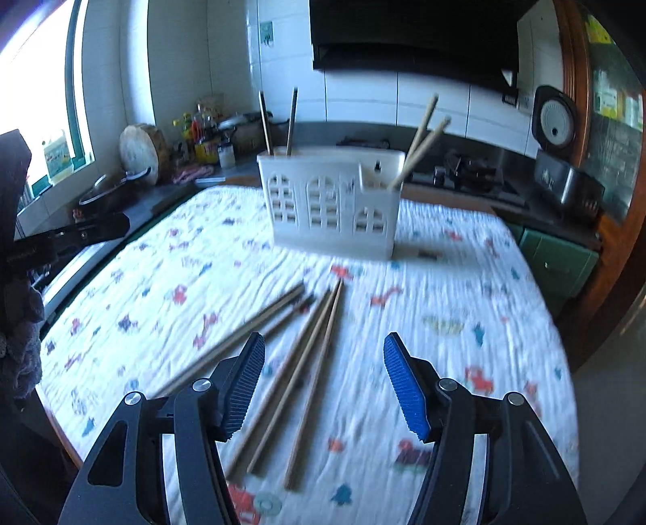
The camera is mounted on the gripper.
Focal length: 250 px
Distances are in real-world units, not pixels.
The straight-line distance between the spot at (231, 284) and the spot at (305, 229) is 12.9 centimetres.
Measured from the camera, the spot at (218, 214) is 50.7 centimetres away.
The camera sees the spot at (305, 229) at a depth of 35.1 centimetres.
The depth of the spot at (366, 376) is 21.5 centimetres.
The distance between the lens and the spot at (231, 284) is 32.1 centimetres.
